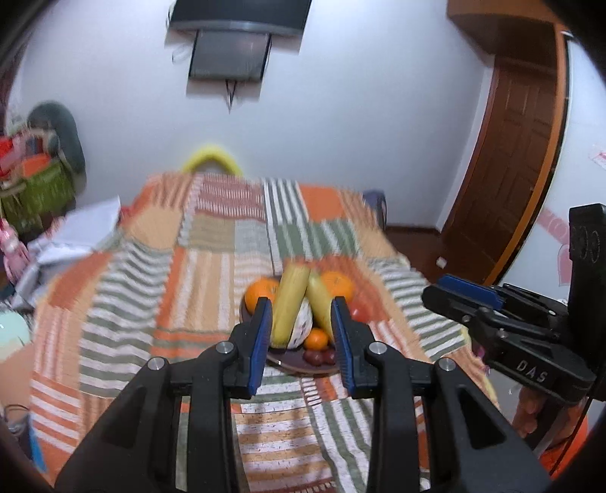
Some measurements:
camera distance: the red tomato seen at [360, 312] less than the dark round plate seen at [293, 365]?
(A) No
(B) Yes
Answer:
(A) No
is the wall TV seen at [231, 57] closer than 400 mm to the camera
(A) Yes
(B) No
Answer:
(B) No
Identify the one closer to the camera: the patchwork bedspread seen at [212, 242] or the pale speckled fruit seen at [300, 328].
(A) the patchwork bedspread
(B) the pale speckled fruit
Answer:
(B) the pale speckled fruit
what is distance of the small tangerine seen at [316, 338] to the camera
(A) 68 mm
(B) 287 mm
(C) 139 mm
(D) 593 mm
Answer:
(B) 287 mm
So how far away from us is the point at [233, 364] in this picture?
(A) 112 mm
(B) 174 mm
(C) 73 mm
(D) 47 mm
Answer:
(C) 73 mm
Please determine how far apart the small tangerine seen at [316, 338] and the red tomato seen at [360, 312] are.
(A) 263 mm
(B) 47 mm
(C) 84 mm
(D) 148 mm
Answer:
(C) 84 mm
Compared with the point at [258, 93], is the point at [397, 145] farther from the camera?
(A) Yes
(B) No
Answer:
(A) Yes
